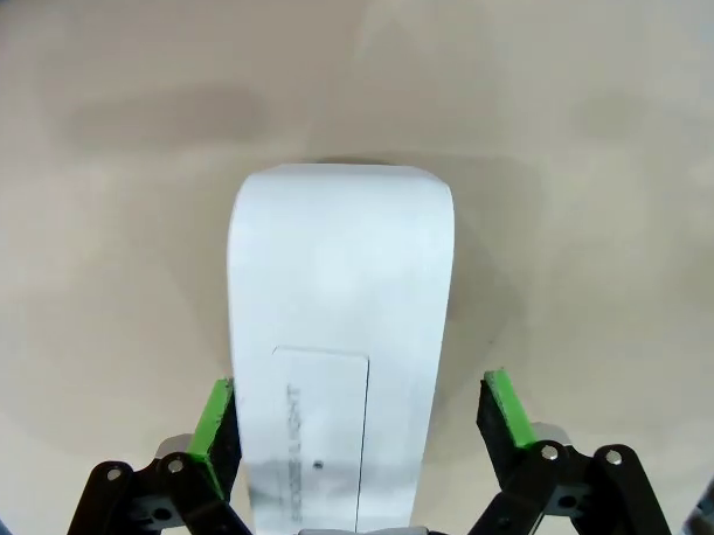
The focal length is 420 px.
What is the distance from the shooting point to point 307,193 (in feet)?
0.296

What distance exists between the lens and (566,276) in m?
0.161

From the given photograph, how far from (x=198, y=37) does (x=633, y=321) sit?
22.1cm

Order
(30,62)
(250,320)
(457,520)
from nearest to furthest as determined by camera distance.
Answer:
1. (250,320)
2. (30,62)
3. (457,520)

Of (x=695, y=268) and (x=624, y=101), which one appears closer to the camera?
(x=624, y=101)

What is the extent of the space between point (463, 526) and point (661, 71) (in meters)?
0.253

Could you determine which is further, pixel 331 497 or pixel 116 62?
pixel 116 62

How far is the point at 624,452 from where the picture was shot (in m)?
0.086

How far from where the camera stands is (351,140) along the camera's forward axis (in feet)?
0.478

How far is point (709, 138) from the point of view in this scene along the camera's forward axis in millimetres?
140

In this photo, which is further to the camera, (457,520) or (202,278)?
(457,520)

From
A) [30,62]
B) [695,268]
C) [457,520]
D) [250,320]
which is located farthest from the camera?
[457,520]

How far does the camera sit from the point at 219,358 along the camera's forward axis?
172mm

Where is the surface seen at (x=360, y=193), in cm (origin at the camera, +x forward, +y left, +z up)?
(9.0, -0.1, 1.6)

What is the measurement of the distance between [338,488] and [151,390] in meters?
0.119

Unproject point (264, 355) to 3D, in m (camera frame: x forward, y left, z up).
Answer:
(0.091, 0.020, -0.019)

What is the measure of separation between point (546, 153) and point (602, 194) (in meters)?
0.031

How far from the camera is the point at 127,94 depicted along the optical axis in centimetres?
13.9

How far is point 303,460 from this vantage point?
9.8 centimetres

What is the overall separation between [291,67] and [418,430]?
0.406ft

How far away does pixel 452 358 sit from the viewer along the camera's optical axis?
171 mm

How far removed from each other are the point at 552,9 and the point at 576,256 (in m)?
0.100

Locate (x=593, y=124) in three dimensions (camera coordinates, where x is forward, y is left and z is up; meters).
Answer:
(0.142, -0.092, 0.056)
